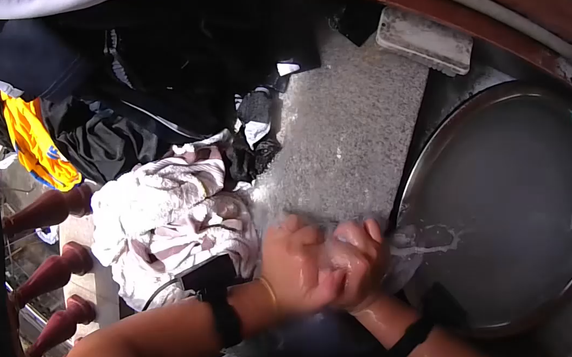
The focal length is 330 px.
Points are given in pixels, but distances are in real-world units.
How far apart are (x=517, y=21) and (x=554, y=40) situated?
73mm

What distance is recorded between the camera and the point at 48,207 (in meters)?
0.805

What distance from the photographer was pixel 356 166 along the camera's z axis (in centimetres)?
45.2

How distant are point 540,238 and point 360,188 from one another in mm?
372

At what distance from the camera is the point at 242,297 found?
0.371 meters

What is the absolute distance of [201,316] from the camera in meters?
0.331

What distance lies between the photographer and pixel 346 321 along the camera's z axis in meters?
0.412

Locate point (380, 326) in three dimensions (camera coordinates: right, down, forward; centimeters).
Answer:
(11.9, 18.9, 38.2)

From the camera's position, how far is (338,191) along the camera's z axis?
45.7 centimetres

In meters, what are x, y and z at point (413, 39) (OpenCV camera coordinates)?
(0.172, -0.189, 0.400)

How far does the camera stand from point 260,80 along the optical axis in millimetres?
442

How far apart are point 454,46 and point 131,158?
449 mm

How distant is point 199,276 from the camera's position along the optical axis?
1.154 feet

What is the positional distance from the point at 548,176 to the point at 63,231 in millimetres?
1418

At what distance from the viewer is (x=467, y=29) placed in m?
0.337

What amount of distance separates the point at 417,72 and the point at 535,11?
0.197m

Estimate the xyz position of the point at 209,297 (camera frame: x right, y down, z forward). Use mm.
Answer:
(-86, 134, 353)

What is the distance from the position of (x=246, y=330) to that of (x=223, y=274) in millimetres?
78
